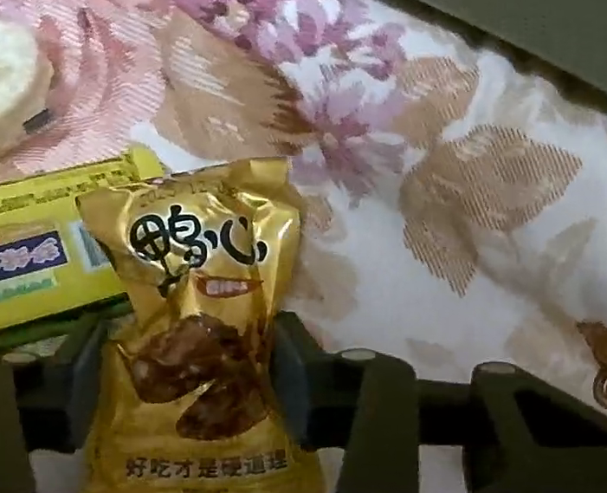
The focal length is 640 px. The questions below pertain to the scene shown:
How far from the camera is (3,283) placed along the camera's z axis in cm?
16.1

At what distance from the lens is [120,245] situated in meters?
0.15

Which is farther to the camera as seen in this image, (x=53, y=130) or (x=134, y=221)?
(x=53, y=130)

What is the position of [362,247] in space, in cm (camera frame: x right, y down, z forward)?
(1.8, 0.0, 19.5)

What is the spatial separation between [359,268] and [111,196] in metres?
0.08

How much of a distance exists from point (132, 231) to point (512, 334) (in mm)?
111

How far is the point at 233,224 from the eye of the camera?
0.517 feet

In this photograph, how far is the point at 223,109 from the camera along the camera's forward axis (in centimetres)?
19.9

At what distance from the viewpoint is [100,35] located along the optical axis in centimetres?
21.0

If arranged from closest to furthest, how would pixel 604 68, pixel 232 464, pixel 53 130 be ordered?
pixel 232 464
pixel 604 68
pixel 53 130

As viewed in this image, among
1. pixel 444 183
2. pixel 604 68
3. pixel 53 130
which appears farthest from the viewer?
pixel 53 130

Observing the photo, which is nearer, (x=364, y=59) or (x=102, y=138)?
(x=364, y=59)

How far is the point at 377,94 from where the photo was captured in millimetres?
177

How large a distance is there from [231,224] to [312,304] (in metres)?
0.04

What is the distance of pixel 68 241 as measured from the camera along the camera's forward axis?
0.17m

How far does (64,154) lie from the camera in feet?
0.67

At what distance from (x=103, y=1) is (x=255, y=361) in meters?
0.14

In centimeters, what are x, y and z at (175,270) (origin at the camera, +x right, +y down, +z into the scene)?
(-3.0, 0.6, 14.9)

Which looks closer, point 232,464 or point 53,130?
point 232,464

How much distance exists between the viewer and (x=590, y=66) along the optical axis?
156 millimetres

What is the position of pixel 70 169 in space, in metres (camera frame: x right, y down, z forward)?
(-0.072, -0.023, 0.188)

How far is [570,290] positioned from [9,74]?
0.610 ft

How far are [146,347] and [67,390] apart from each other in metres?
0.04
